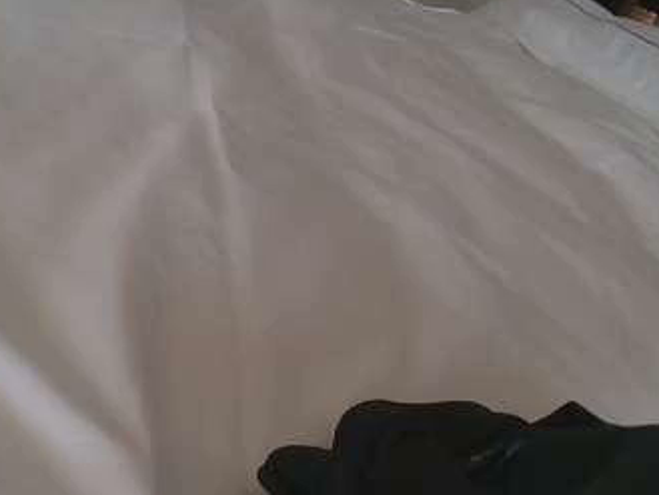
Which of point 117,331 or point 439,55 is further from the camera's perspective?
point 439,55

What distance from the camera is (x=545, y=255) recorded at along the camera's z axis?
19.67 inches

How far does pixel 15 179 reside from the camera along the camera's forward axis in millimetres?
344

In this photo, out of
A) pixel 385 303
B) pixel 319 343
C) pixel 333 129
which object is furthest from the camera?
pixel 333 129

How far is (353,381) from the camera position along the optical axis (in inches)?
11.93

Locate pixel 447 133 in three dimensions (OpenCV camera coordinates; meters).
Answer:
(0.096, -0.091, 0.666)

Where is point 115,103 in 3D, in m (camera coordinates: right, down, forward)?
(-0.123, -0.081, 0.458)

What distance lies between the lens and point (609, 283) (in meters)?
0.500

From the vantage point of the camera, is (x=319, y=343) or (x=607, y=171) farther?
(x=607, y=171)

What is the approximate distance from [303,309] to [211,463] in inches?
4.12

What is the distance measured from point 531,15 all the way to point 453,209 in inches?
41.65

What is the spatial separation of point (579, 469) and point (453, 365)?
0.114 meters

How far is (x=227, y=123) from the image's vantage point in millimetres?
486

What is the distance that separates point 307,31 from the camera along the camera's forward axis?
79.5 centimetres

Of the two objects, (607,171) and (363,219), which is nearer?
(363,219)

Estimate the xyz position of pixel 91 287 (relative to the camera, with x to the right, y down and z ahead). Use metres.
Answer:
(-0.089, 0.015, 0.292)

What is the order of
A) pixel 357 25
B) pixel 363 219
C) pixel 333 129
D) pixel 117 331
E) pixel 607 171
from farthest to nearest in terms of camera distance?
pixel 357 25 > pixel 607 171 > pixel 333 129 > pixel 363 219 > pixel 117 331

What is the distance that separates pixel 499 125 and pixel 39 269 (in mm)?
541

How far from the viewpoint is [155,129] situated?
1.454ft

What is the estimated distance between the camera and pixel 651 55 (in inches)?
47.16

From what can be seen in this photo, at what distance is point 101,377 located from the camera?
0.822 ft

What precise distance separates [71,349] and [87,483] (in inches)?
2.35

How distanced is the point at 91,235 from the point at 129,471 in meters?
0.132
